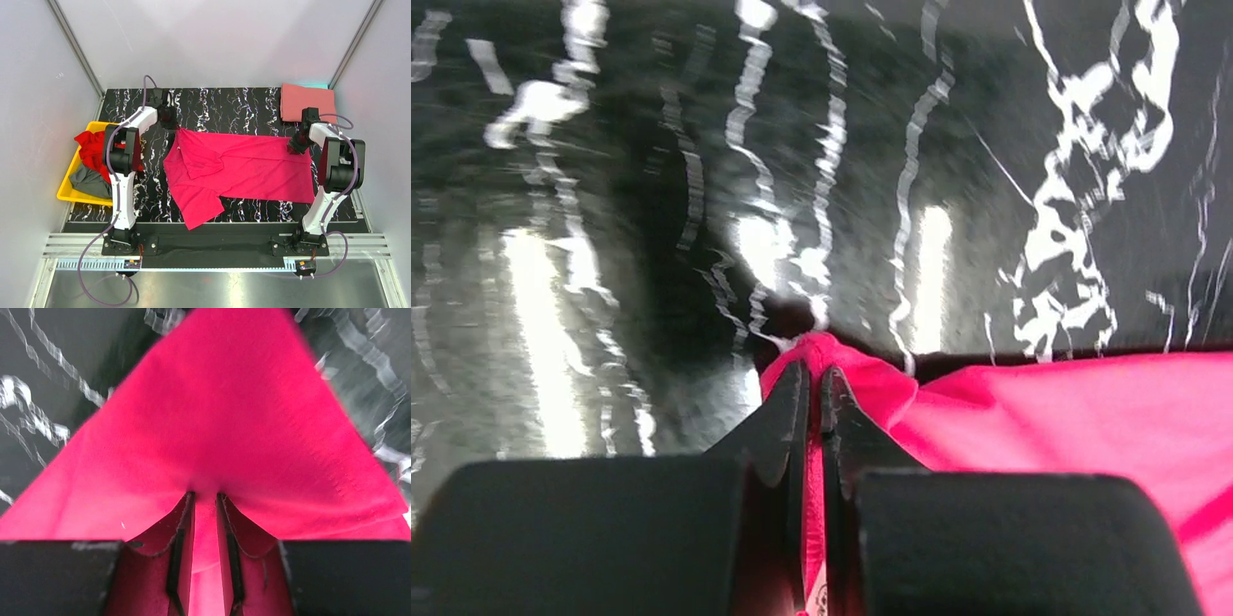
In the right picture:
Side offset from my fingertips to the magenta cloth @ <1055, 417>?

right by 3.8 inches

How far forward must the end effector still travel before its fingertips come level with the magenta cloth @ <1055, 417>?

0.7 inches

